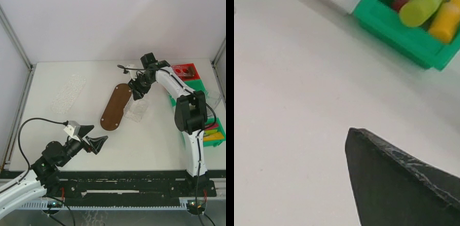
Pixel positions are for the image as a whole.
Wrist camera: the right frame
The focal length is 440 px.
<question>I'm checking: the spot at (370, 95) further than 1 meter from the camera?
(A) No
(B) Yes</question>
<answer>A</answer>
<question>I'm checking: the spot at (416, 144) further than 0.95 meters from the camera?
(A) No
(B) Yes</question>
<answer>A</answer>
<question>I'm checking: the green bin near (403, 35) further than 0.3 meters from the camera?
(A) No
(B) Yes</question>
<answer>B</answer>
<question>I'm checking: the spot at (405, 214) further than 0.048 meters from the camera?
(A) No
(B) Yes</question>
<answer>B</answer>
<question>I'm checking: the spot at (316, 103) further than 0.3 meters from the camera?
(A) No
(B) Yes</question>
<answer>B</answer>
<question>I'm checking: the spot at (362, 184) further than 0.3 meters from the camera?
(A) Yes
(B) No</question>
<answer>B</answer>
